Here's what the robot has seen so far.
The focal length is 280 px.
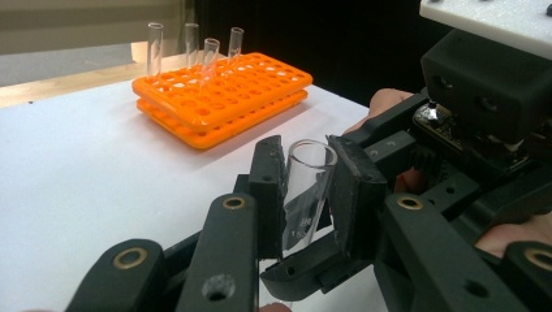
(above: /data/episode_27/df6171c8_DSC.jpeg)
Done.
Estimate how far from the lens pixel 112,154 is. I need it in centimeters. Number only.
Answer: 29.9
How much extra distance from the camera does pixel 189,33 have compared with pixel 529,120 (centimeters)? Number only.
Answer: 23.7
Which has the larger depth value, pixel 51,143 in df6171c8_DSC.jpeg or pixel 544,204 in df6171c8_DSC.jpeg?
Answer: pixel 51,143 in df6171c8_DSC.jpeg
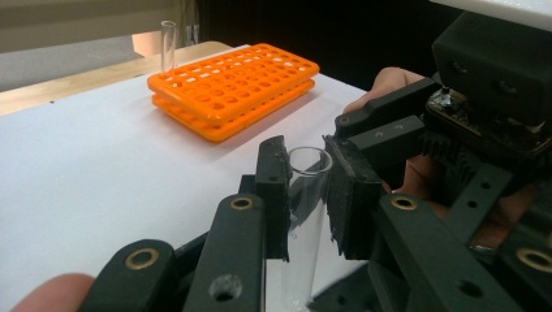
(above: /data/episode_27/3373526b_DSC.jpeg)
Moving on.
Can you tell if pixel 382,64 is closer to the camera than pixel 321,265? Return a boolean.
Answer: false
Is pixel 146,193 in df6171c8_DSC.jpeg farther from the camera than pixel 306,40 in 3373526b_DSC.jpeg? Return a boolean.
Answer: false
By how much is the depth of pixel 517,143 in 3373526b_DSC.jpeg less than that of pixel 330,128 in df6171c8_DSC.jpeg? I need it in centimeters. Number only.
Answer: 32.4
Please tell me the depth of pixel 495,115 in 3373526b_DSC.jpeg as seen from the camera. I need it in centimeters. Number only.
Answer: 11.4
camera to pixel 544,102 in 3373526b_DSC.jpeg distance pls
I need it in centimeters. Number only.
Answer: 9.1
